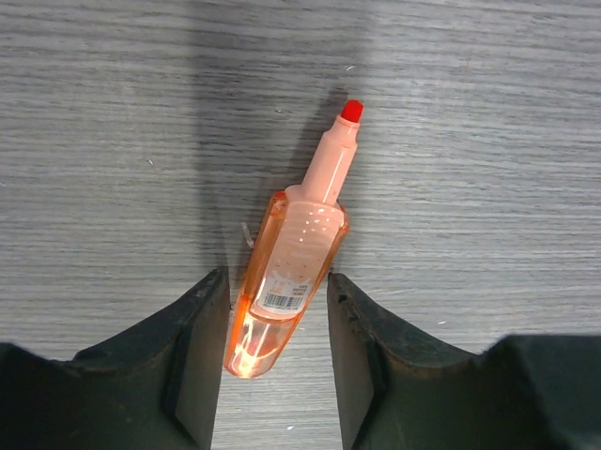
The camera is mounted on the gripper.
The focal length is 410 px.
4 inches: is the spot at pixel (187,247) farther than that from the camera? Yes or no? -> yes
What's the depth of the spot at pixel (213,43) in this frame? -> roughly 4.2 inches
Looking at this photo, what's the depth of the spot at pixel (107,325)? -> roughly 6.1 inches
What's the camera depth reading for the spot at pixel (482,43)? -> roughly 4.6 inches
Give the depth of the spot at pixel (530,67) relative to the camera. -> roughly 4.8 inches
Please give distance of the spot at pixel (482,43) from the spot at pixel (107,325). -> roughly 6.3 inches
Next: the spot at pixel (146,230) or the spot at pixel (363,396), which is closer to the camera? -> the spot at pixel (363,396)
